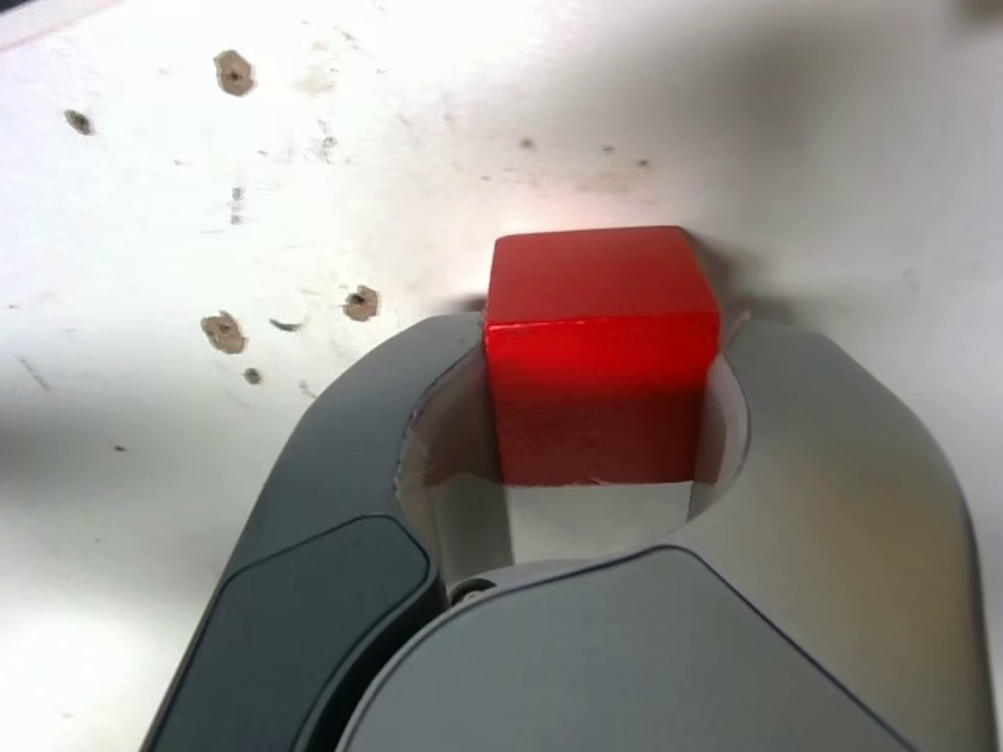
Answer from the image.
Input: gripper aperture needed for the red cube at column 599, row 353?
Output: 3.8 centimeters
